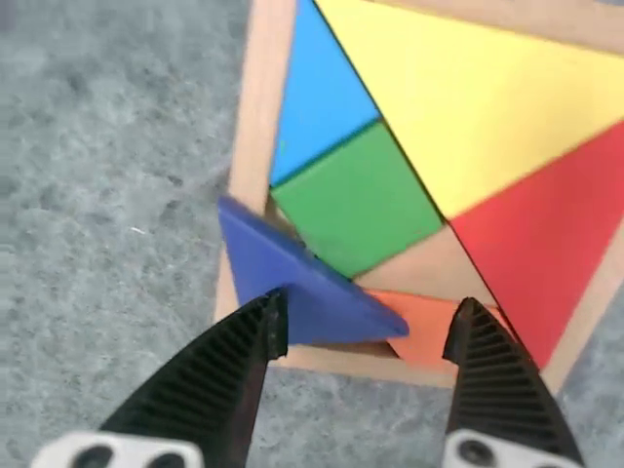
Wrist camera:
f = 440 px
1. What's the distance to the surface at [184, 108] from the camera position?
Approximately 126 mm.
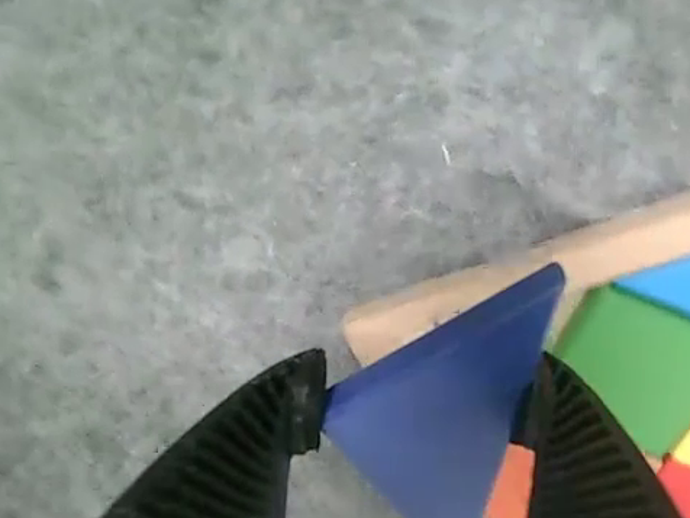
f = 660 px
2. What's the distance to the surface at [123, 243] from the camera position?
Approximately 172 mm.
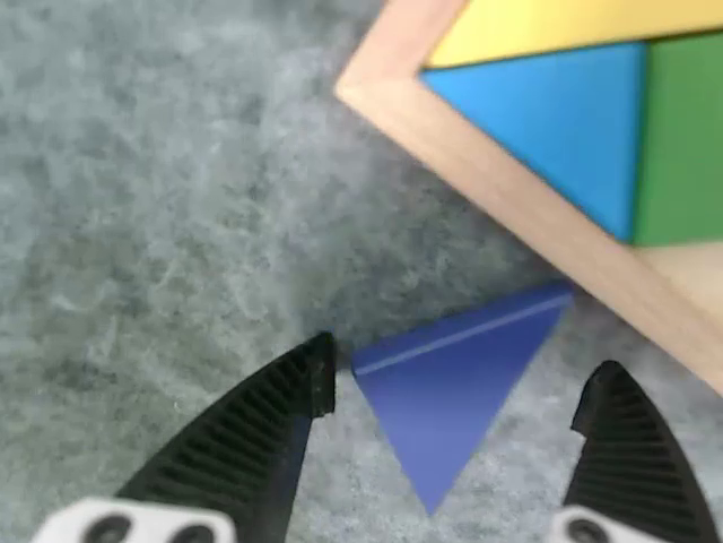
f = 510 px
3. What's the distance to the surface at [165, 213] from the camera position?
Approximately 111 mm.
